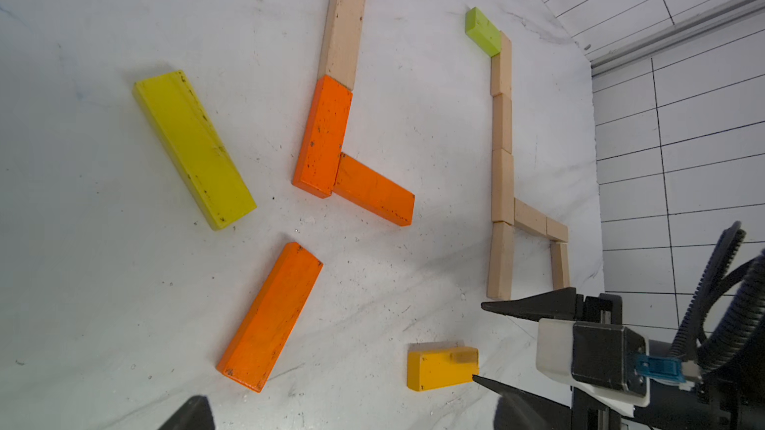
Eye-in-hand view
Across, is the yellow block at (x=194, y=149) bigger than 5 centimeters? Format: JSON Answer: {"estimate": false}
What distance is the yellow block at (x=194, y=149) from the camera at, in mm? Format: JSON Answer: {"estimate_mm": 196}
